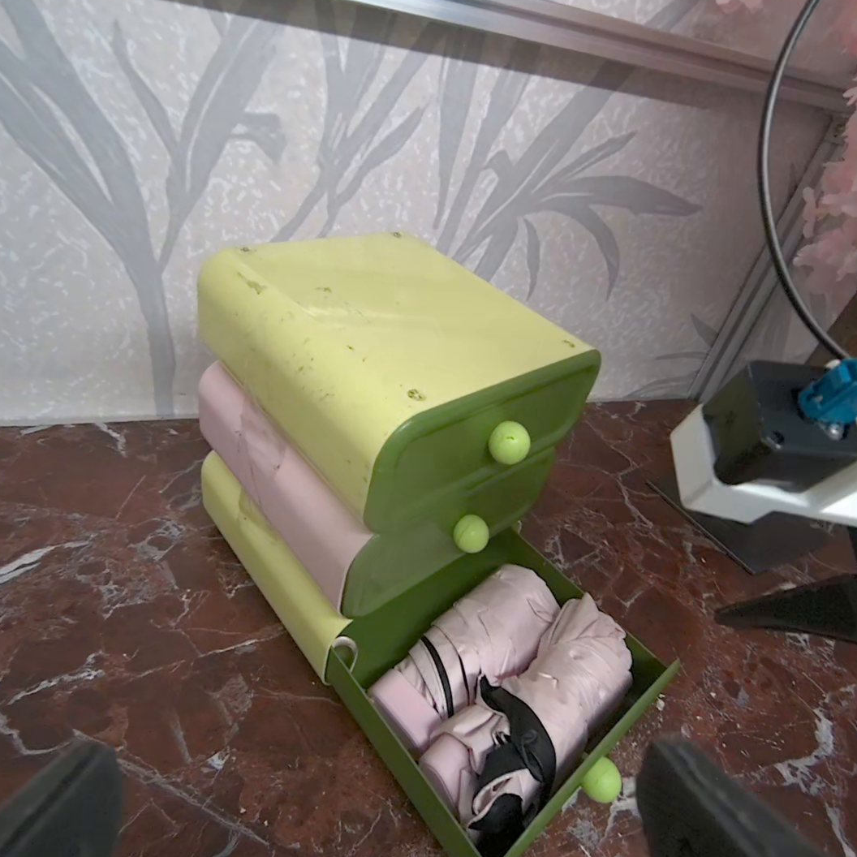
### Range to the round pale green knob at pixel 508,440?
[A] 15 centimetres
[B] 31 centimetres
[B] 31 centimetres

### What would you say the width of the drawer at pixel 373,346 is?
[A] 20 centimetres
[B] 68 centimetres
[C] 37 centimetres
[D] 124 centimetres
[A] 20 centimetres

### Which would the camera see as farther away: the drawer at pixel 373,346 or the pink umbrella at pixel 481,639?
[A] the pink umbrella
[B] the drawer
[A] the pink umbrella

